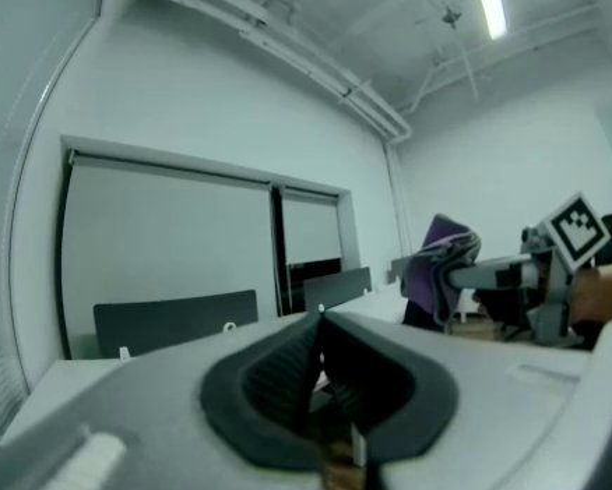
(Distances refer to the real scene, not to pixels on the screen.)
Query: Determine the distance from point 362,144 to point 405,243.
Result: 1.54 m
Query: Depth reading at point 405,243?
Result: 2.90 m
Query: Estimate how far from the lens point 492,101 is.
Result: 1.91 m
